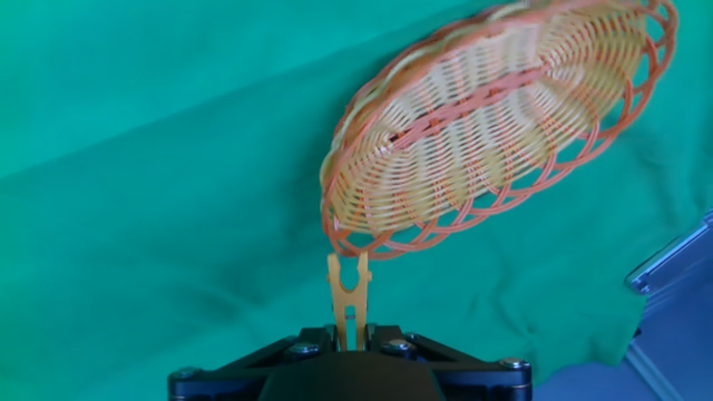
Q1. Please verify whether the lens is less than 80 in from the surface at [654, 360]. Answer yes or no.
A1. yes

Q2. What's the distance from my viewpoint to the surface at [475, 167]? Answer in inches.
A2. It's 13 in away.

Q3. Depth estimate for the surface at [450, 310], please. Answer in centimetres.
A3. Maybe 51 cm.

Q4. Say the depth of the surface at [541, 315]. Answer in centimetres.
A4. About 65 cm.

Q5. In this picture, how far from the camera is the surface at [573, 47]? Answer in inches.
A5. About 11 in from the camera.

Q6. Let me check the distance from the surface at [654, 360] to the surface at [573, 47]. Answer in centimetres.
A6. 87 cm or so.

